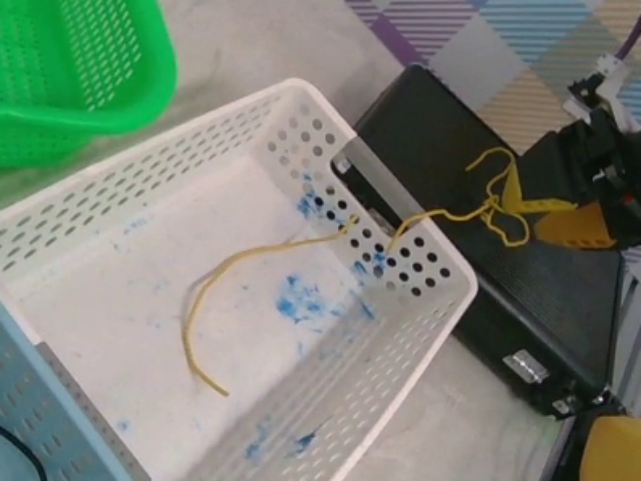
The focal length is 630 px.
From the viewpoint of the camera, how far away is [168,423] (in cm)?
37.4

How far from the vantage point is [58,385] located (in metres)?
0.268

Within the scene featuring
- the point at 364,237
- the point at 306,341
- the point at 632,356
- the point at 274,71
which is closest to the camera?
the point at 306,341

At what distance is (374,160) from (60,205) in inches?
9.38

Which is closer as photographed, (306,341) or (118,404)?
(118,404)

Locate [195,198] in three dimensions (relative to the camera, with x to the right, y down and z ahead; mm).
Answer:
(-94, -32, 470)

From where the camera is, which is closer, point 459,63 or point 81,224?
point 81,224

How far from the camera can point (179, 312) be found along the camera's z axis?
1.361 feet

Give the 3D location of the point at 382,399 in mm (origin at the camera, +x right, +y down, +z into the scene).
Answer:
(37, 96, 390)

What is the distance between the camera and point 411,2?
794 millimetres

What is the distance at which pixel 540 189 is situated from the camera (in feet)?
1.576

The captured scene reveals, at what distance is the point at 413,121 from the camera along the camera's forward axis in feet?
1.883

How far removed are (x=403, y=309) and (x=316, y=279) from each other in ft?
0.242

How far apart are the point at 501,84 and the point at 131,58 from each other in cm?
51.7

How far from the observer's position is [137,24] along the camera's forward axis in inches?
15.64

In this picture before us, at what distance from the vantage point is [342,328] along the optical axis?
48.9 cm

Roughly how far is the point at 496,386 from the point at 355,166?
0.233 meters

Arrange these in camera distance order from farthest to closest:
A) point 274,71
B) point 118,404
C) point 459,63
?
1. point 459,63
2. point 274,71
3. point 118,404

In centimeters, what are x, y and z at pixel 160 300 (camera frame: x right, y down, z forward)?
(-10.6, 3.9, 41.1)

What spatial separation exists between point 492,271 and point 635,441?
0.448 m

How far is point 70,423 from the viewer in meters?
0.268

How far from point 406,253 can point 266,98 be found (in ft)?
0.523

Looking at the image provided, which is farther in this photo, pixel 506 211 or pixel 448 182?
pixel 448 182
